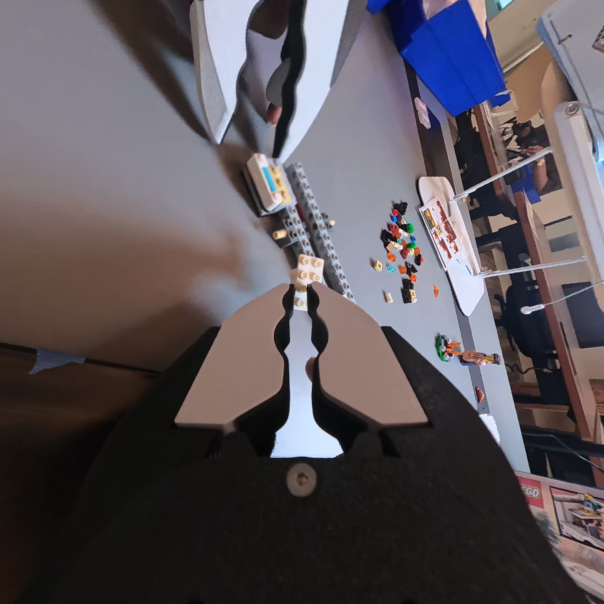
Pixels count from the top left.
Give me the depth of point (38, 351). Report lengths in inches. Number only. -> 3.4
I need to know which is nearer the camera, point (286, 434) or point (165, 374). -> point (165, 374)
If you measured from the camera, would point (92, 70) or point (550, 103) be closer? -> point (92, 70)
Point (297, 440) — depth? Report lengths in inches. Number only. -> 6.1
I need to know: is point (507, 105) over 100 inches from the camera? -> no
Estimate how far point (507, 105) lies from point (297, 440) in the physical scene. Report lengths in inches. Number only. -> 94.0
